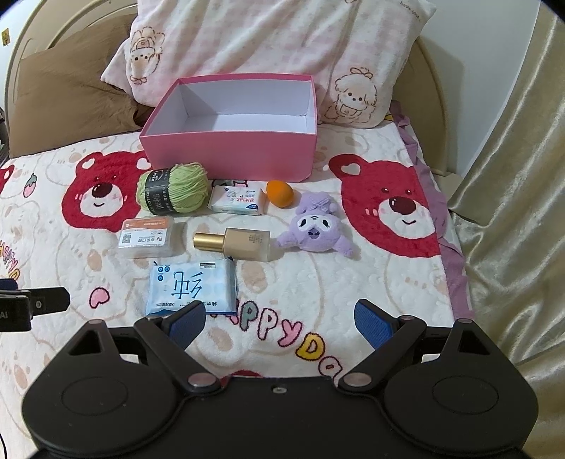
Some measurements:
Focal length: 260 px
- For this image, determine the depth of the spot at pixel (294, 42). Use a full sentence.
- The camera is separated from the spot at pixel (294, 42) by 42.0 cm.
- I need to know if the spot at pixel (153, 155) is closer than 19 cm to the camera. True or false?
- False.
- how far away is the spot at pixel (445, 291) from the camera in this shot
Use a full sentence.
- In camera coordinates, the spot at pixel (445, 291) has a depth of 34.0 cm.
- What's the as-the-crow-flies distance from the spot at pixel (308, 226) to the spot at pixel (394, 193)? Use a full sentence.
- The segment joining the spot at pixel (308, 226) and the spot at pixel (394, 193) has a length of 18.8 cm.
- Let me know the depth of the spot at pixel (308, 226). Use a full sentence.
- The distance from the camera to the spot at pixel (308, 226) is 37.0 cm.
- So how far is the spot at pixel (153, 155) from the spot at pixel (63, 153)? Use a full sentence.
- Measured in 3D, the distance from the spot at pixel (153, 155) to the spot at pixel (63, 153) is 40.2 cm.
- I'm trying to tell which is farther from the camera, the spot at pixel (238, 305) or the spot at pixel (394, 193). Use a full sentence.
- Ranking the spot at pixel (238, 305) and the spot at pixel (394, 193) by depth, the farther comes out as the spot at pixel (394, 193).
